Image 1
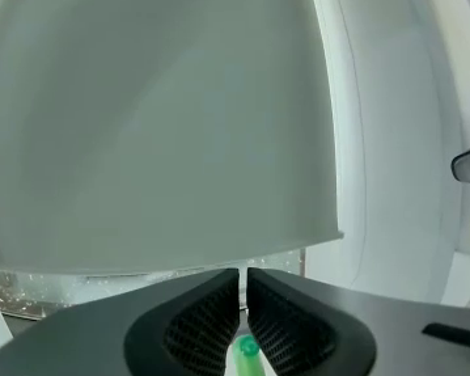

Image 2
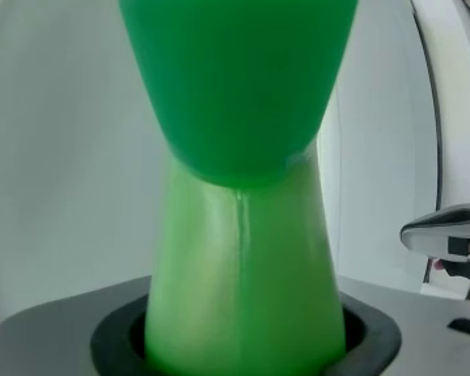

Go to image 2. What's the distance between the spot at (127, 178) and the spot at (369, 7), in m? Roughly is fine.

0.54

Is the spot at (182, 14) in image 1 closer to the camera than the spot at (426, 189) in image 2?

No

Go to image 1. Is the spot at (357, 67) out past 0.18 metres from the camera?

Yes

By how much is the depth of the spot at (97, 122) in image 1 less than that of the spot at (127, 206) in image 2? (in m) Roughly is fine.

0.05

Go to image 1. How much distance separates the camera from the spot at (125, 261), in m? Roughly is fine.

0.30

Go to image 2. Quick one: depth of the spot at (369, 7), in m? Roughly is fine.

0.23

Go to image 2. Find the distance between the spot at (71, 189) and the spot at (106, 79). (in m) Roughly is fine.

0.20

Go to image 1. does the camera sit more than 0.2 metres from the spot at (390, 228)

Yes

